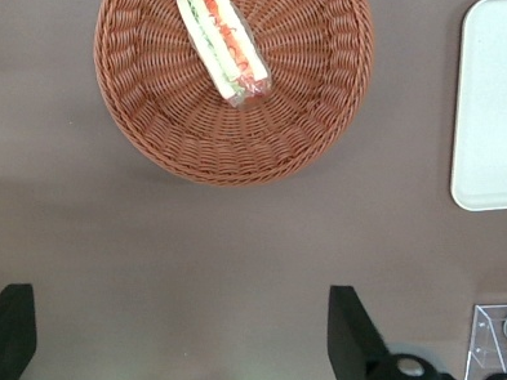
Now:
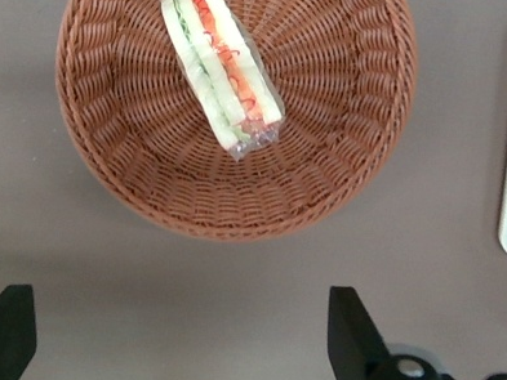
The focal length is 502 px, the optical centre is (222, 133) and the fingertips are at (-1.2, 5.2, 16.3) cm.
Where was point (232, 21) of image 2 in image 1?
[231, 7]
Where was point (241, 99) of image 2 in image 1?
[237, 62]
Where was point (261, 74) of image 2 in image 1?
[253, 47]
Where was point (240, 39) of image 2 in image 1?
[237, 20]
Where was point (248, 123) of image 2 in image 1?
[243, 79]
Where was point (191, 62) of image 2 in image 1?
[199, 37]
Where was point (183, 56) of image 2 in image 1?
[193, 33]
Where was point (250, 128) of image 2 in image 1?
[245, 83]
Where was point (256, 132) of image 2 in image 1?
[248, 86]
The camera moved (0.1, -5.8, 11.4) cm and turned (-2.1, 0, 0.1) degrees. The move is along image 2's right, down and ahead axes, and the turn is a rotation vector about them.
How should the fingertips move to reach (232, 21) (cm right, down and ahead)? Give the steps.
Match in image 1: (231, 7)
Lens distortion: small
Without the rotation = (231, 7) rotated by (2.1, 0, -0.1) degrees = (231, -13)
Parallax in y = -13 - 21 = -34 px
Pixels from centre = -13 - 133 = -146 px
Depth = (focal length * move down - pixels from centre * move ahead) / parallax = (502 * (-5.8) - (-146) * 11.4) / (-34) = (-2911.6 - (-1664.4)) / (-34) = -1247.2 / (-34) = 36.7 cm
Right of the camera = (x - centre x) * depth / focal length = (232 - 222) * 36.7 / 502 = 0.7 cm
Down from the camera = (y - centre y) * depth / focal length = (21 - 133) * 36.7 / 502 = -8.2 cm
From the fingertips = (right, down, depth) - fingertips = (0.7, -8.2, 36.7) - (-1.2, 5.2, 16.3) = (1.9, -13.4, 20.4) cm
Is that point where the fingertips would close? no
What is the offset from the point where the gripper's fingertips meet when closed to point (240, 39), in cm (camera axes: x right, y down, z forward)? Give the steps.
Match in image 1: (237, 20)
Lens distortion: small
Without the rotation = (237, 20) rotated by (2.1, 0, -0.1) degrees = (237, 0)
Parallax in y = 0 - 39 = -39 px
Pixels from centre = 0 - 133 = -133 px
Depth = (focal length * move down - pixels from centre * move ahead) / parallax = (502 * (-5.8) - (-133) * 11.4) / (-39) = (-2911.6 - (-1516.2)) / (-39) = -1395.4 / (-39) = 35.8 cm
Right of the camera = (x - centre x) * depth / focal length = (240 - 222) * 35.8 / 502 = 1.3 cm
Down from the camera = (y - centre y) * depth / focal length = (39 - 133) * 35.8 / 502 = -6.7 cm
From the fingertips = (right, down, depth) - fingertips = (1.3, -6.7, 35.8) - (-1.2, 5.2, 16.3) = (2.5, -11.9, 19.5) cm
Is that point where the fingertips would close? no
